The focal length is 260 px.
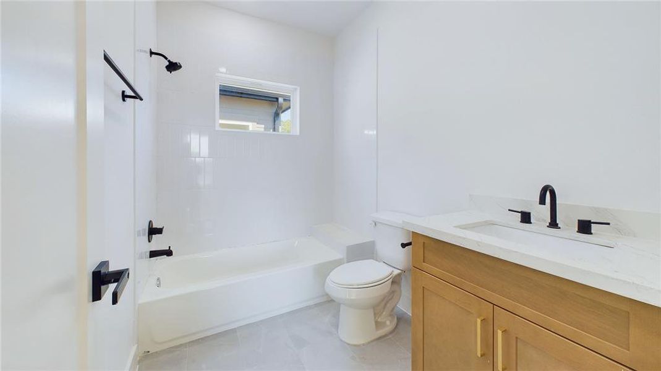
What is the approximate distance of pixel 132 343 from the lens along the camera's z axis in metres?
1.46

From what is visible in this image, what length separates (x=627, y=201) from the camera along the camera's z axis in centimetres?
105

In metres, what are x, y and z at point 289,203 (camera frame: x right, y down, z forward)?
(-0.47, 0.20, 2.89)

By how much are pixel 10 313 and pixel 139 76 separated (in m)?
1.56

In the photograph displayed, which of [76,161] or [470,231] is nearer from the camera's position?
[76,161]

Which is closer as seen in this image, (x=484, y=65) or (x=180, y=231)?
(x=484, y=65)

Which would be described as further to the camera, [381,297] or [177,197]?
[177,197]

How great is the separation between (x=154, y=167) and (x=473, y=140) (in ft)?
7.96

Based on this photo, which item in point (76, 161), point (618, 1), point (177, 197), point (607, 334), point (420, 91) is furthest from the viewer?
point (177, 197)

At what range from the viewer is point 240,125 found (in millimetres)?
2680

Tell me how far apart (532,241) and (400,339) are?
44.5 inches

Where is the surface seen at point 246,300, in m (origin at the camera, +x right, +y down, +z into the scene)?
(-0.64, 0.87, 1.95)

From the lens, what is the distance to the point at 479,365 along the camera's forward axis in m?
0.99

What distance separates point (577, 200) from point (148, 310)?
245 cm

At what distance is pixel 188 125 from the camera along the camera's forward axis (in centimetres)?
236

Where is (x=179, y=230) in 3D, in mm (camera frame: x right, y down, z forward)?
(-1389, 417, 2354)

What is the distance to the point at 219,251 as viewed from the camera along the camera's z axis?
2.49m

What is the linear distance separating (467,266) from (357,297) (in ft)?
2.71

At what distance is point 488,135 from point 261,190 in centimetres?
209

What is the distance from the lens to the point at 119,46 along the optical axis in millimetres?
1070

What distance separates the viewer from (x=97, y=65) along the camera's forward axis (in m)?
0.65

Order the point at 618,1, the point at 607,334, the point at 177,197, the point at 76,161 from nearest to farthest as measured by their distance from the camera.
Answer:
the point at 76,161
the point at 607,334
the point at 618,1
the point at 177,197

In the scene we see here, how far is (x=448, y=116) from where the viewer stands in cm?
176
